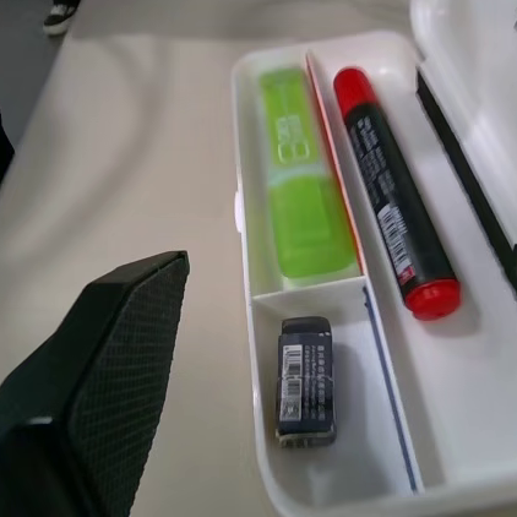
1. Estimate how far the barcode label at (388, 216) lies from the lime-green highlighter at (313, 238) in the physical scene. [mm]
Around 25 millimetres
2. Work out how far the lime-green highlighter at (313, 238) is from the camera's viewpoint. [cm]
Around 15.0 centimetres
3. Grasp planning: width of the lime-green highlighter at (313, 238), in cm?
Around 2.2 centimetres
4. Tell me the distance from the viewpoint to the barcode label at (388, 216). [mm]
Around 152 millimetres
